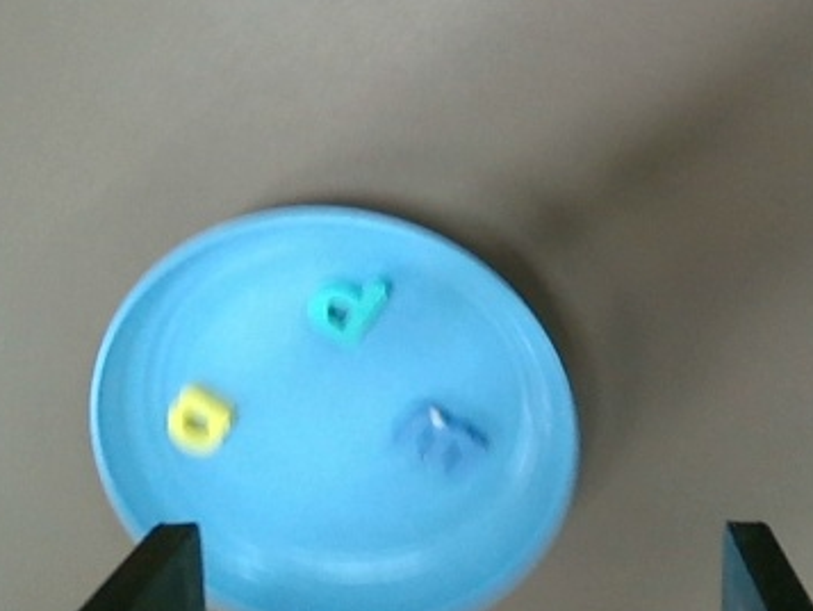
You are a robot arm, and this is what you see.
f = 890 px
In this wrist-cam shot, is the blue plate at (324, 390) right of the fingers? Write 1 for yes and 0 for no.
0
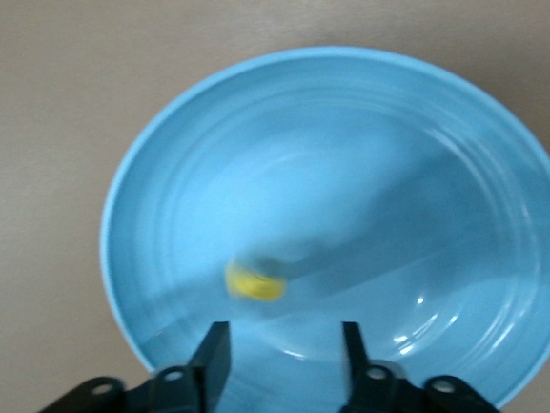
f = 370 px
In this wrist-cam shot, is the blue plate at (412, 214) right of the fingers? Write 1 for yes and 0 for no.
1
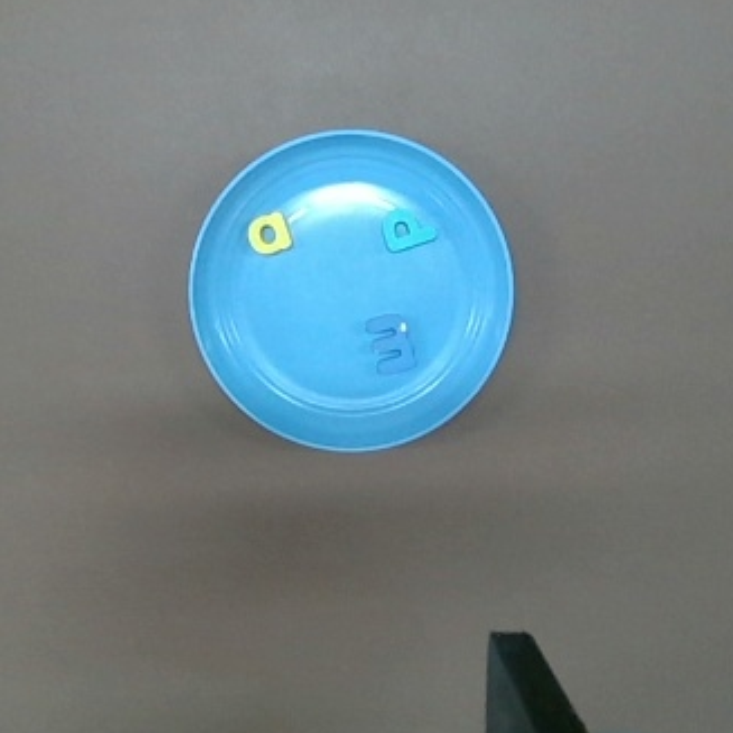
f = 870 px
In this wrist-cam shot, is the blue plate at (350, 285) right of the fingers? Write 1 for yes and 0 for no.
1
